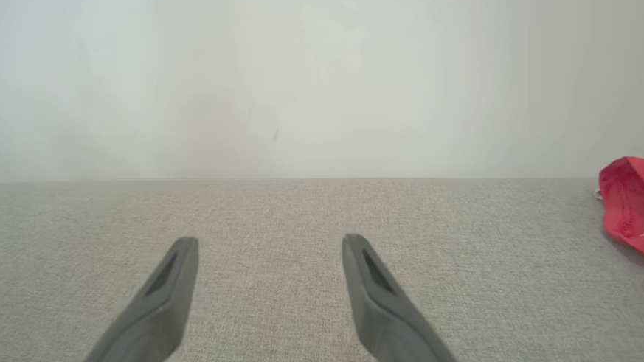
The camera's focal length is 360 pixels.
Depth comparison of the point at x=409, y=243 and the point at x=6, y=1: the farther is the point at x=6, y=1.
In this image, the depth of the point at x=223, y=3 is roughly 46.6cm.
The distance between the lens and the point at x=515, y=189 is 34.9cm.
